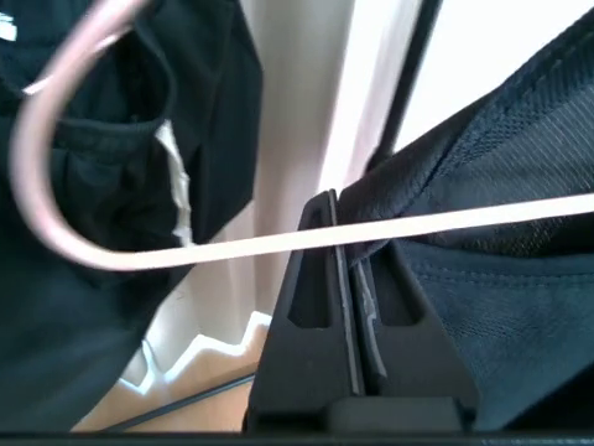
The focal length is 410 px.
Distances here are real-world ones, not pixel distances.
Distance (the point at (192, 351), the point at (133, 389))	181 mm
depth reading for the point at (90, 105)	324 mm
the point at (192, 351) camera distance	1184 mm
